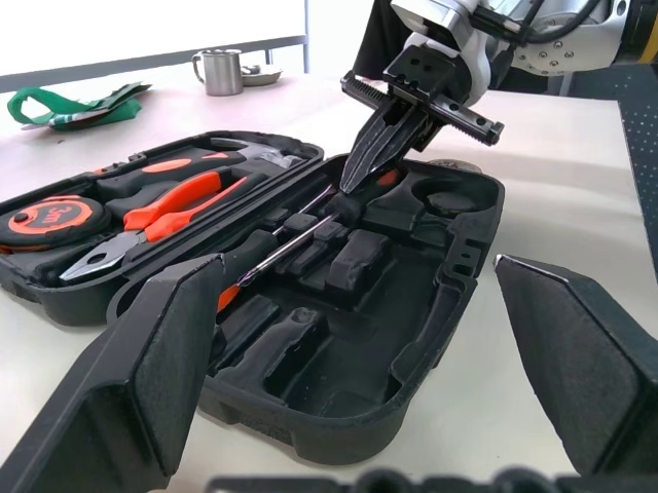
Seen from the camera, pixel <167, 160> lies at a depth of 34 cm.
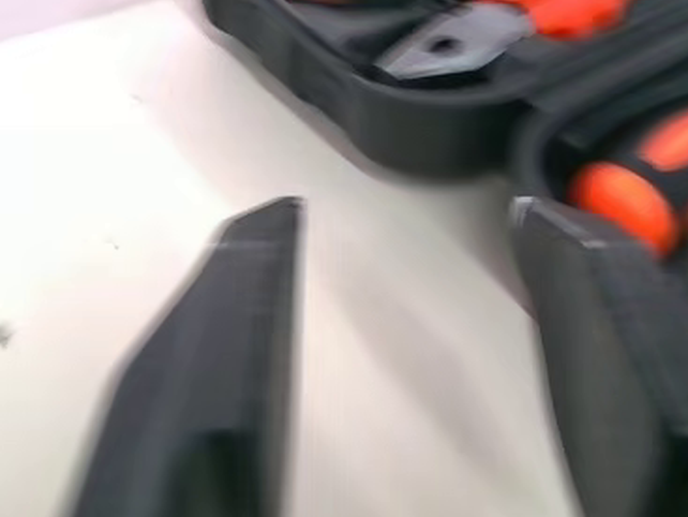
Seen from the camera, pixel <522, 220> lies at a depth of 12 cm.
